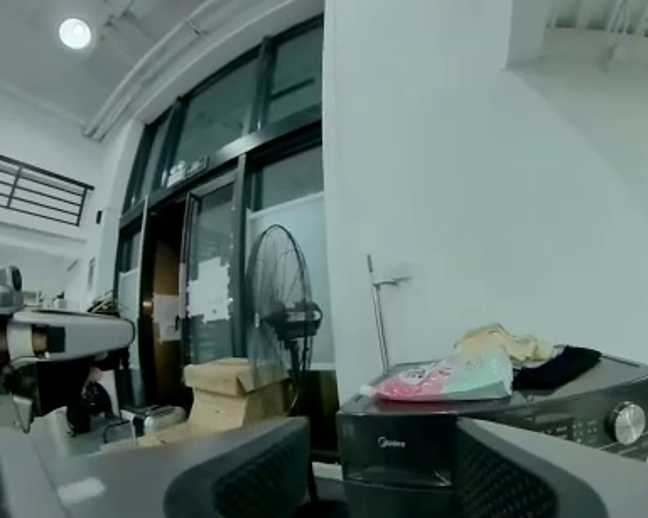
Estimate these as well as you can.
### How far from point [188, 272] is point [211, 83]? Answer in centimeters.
262.5 centimeters.

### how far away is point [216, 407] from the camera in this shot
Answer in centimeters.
124.7 centimeters.

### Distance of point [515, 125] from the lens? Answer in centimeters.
100.1 centimeters.

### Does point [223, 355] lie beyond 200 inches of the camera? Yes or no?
No.

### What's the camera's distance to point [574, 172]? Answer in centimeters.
82.5 centimeters.

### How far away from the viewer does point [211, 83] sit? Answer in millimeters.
3157 millimeters.

